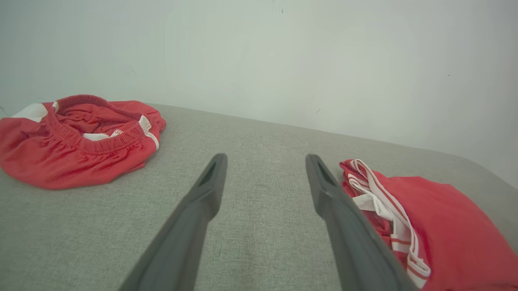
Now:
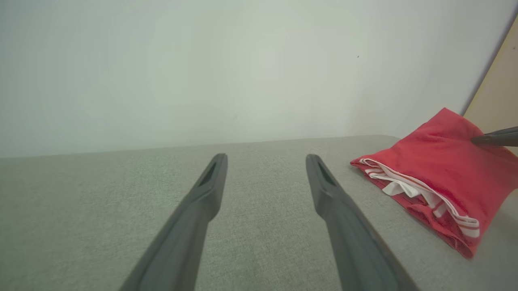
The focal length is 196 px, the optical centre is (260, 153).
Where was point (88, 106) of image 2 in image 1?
[219, 85]
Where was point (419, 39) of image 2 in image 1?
out of view
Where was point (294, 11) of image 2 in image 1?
[395, 27]
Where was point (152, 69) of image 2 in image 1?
[268, 64]
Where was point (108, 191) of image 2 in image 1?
[248, 138]
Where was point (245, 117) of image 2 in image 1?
[328, 112]
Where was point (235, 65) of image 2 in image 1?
[331, 68]
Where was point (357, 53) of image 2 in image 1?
[453, 70]
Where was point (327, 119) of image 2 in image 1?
[406, 129]
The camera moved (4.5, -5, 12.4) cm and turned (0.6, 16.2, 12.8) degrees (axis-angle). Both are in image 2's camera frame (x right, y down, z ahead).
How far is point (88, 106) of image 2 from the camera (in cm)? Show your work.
Same point in image 1: (219, 85)
Lens distortion: too large to triangulate
Depth by eye ≈ 39.8 cm
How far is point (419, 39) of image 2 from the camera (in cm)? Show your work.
Same point in image 1: out of view, so can't triangulate
Depth by eye ≈ 65.2 cm
